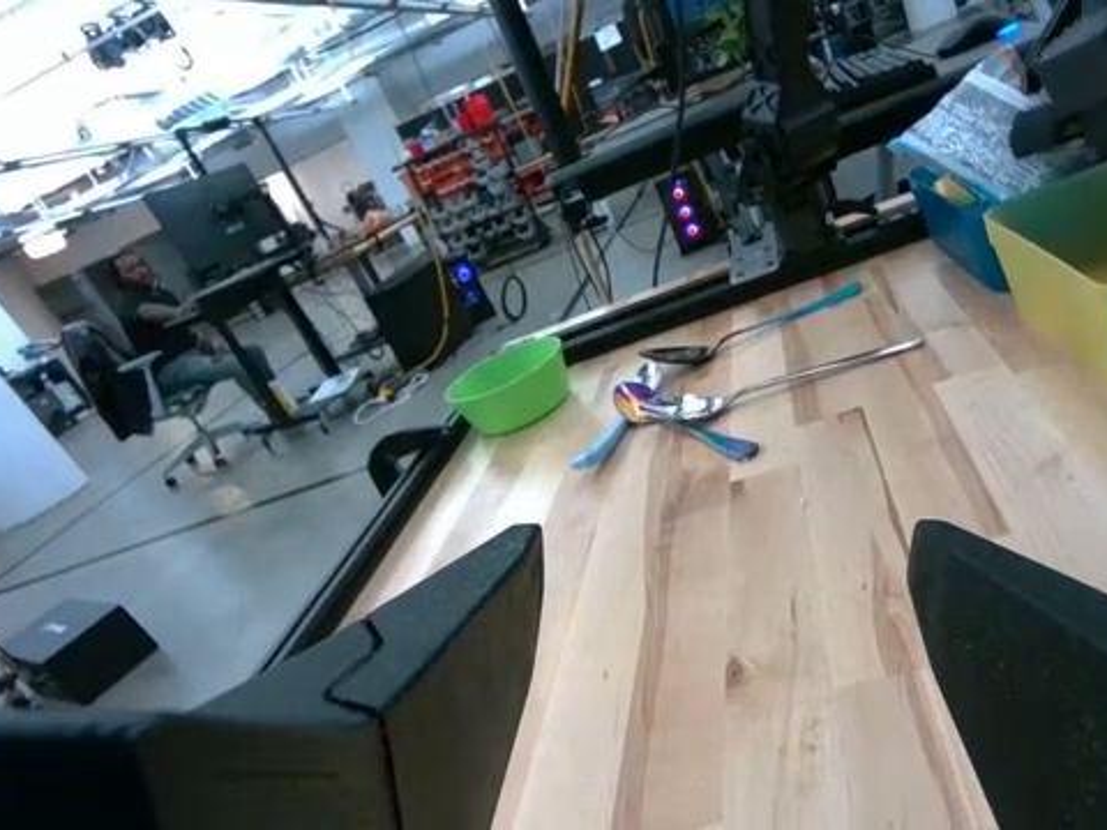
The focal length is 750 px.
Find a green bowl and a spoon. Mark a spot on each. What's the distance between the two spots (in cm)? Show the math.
Green bowl: at (510, 390), depth ≈ 68.3 cm
Spoon: at (686, 356), depth ≈ 66.2 cm
Offset in the image plane ≈ 16.2 cm
Depth offset = 68.3 - 66.2 = 2.1 cm
Straight-line distance = √(offset in the image plane² + depth offset²) = √(16.2² + 2.1²) = 16.3 cm
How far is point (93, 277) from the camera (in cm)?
488.5
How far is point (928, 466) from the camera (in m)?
0.395
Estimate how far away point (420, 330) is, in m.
4.459
